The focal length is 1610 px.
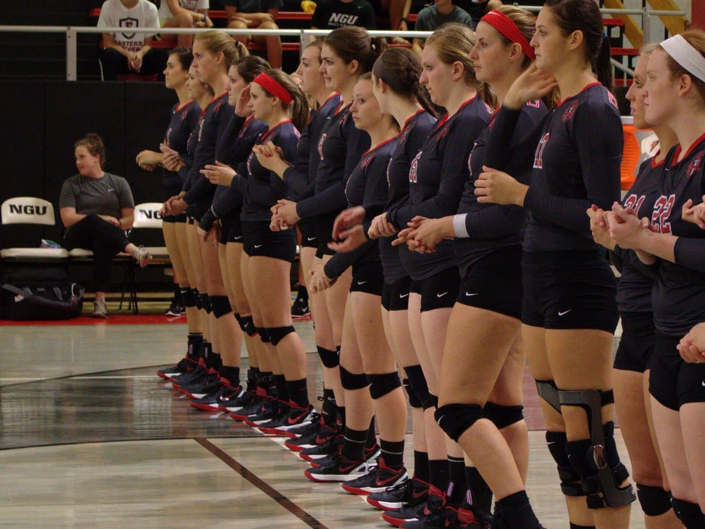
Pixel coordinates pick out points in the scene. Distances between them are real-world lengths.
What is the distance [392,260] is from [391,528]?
98 centimetres

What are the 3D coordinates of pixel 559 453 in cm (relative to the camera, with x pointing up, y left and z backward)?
(-55, -60, -468)

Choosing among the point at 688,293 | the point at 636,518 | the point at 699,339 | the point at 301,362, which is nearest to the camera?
the point at 699,339

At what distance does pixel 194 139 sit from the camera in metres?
8.99

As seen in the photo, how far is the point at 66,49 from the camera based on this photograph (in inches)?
615

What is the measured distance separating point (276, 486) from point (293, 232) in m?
1.65

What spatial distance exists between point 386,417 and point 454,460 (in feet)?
2.39

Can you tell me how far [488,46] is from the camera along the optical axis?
5.03m

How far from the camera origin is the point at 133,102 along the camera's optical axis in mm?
14173

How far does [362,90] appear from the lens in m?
6.20

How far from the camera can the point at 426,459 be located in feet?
19.8

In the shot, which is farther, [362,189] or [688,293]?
[362,189]

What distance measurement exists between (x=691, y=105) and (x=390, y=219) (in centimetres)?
177

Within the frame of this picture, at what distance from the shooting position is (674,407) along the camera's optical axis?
386cm

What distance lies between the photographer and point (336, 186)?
6752mm

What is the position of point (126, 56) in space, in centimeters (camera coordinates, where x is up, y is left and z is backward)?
(186, 202, -1467)

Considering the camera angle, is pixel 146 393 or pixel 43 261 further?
pixel 43 261

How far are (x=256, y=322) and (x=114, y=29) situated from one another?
6788 millimetres

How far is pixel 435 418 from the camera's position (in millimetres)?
5325

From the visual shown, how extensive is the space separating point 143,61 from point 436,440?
31.1 ft

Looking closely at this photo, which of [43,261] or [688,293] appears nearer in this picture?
[688,293]

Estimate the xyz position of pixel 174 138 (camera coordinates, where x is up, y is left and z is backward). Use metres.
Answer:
(0.73, 1.03, -9.43)

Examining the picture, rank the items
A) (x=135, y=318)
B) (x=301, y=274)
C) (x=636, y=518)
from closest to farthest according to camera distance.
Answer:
1. (x=636, y=518)
2. (x=301, y=274)
3. (x=135, y=318)
